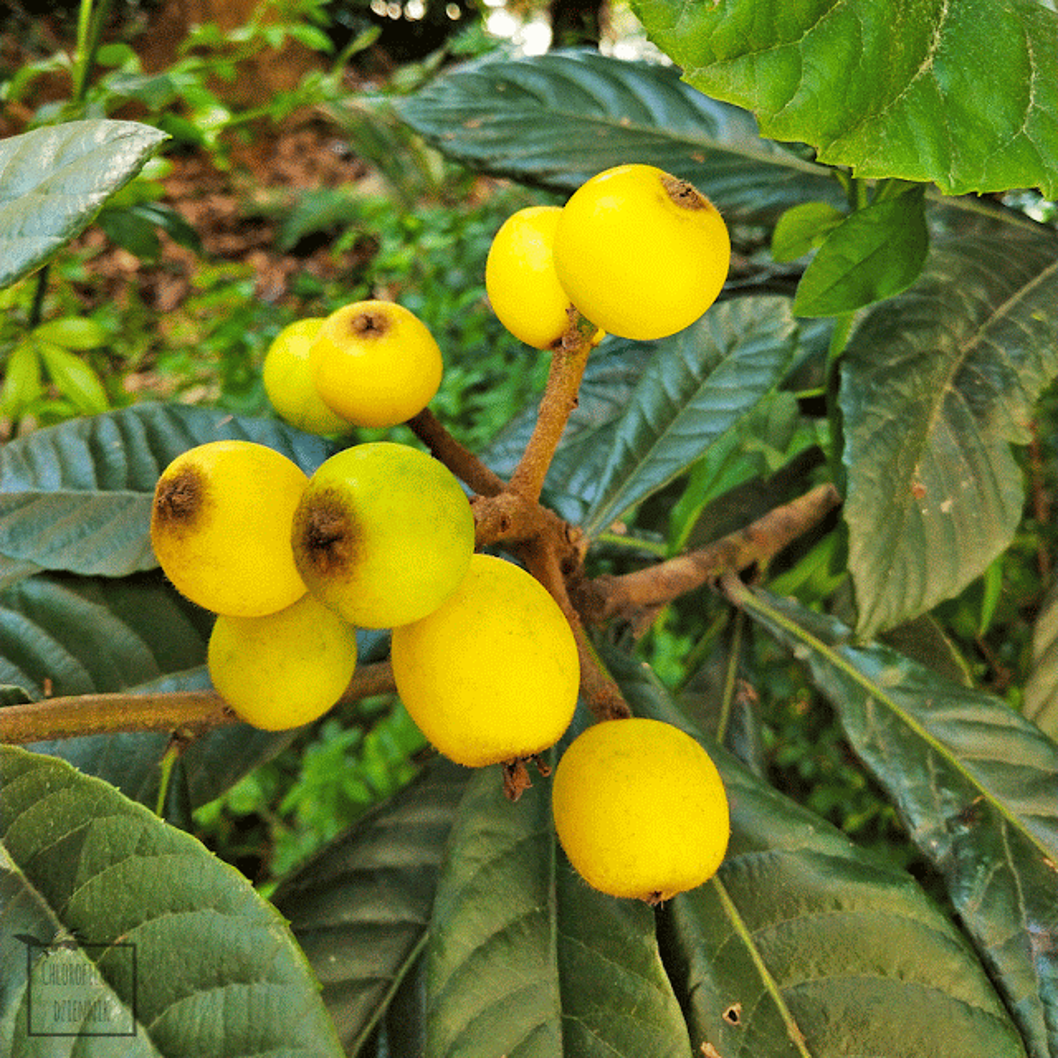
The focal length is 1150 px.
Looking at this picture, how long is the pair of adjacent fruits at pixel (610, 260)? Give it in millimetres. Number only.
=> 48
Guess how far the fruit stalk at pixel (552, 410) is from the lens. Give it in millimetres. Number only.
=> 261
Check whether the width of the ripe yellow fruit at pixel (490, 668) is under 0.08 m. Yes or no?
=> yes
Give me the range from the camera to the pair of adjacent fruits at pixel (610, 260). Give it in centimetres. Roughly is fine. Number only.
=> 22
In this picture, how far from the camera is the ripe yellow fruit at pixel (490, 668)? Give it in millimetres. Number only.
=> 223
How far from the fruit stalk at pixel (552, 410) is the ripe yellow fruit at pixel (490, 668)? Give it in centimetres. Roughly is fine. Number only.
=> 7
